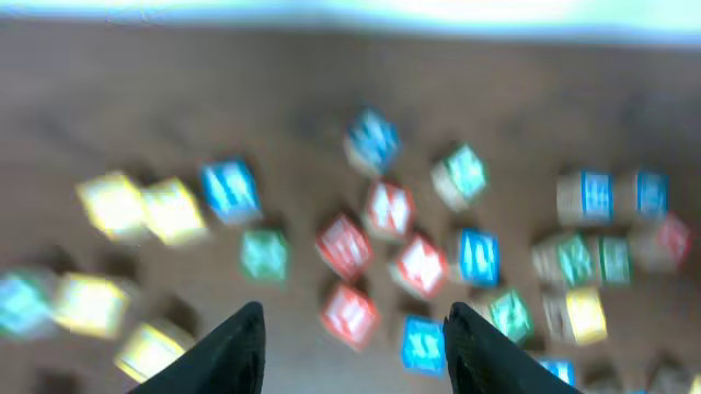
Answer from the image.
Input: A guess about which side of the blue-edged cube located at x=232, y=198 the yellow cube located at x=91, y=305 is on turned out correct. Which side was guessed, left or right?
Output: left
Input: To slide the block located at x=458, y=174 until it touches the yellow cube located at x=91, y=305, which way, left or right, must the block located at x=458, y=174 be pushed as seen in the image?
Output: left
Input: Is the block located at x=458, y=174's center x pixel coordinate greater than the blue-edged cube located at x=232, y=198's?
Output: yes
